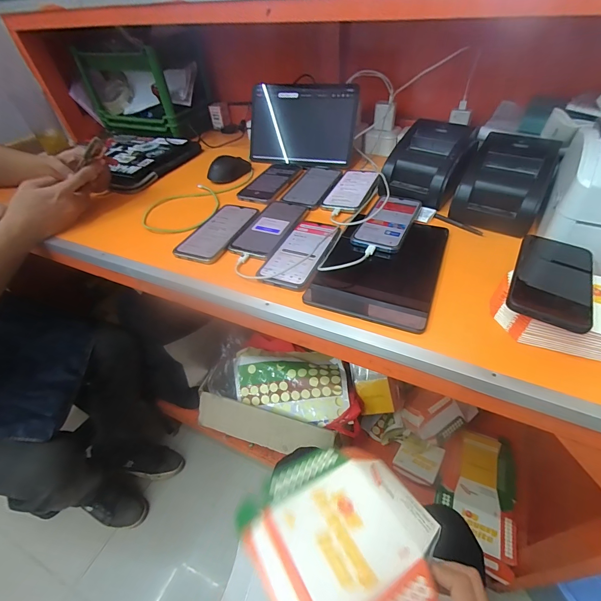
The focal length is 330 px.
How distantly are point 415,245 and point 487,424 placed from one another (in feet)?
2.342

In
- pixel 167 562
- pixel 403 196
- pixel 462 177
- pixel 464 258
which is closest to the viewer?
pixel 464 258

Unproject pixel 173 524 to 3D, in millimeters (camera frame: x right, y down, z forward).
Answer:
(-397, 706, 1019)

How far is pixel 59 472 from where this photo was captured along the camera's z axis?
0.672 m

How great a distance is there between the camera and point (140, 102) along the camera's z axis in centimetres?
99.6

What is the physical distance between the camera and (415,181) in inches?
23.95

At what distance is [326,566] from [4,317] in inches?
30.06

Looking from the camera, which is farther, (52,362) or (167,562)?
(167,562)

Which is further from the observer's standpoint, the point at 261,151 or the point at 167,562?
the point at 167,562

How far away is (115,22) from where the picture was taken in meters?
0.773

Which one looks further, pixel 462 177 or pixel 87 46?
pixel 87 46

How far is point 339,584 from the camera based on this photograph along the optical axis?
0.911 ft

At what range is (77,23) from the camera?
0.793 m

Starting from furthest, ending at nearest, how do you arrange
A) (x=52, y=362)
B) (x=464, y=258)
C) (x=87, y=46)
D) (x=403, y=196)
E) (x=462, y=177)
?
(x=87, y=46)
(x=52, y=362)
(x=403, y=196)
(x=462, y=177)
(x=464, y=258)

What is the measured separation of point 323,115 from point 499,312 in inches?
22.66

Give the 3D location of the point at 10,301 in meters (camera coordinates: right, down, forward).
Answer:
(-0.571, 0.003, 0.659)

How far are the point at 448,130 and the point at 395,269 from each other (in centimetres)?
33.7

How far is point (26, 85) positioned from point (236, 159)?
0.662m

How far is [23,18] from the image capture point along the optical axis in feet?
2.560

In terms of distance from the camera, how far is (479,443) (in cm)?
90.8

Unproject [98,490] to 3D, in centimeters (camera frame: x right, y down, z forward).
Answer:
(-60.7, 57.5, 98.3)

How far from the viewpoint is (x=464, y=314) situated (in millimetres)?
421

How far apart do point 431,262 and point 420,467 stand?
2.040 ft
